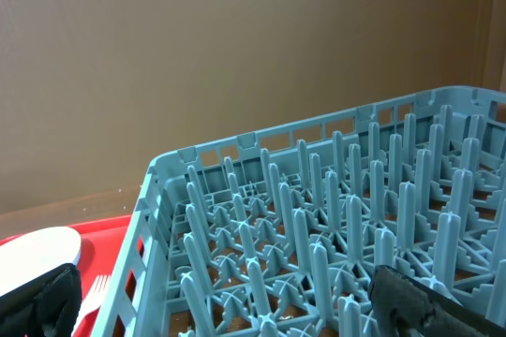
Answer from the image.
Give me the fingertip distance to the white fork. Reply in plain English.
I'd put it at 32.6 cm.
Fingertips to the red tray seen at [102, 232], what's the distance? Reply in plain English.
I'd put it at 45.0 cm.
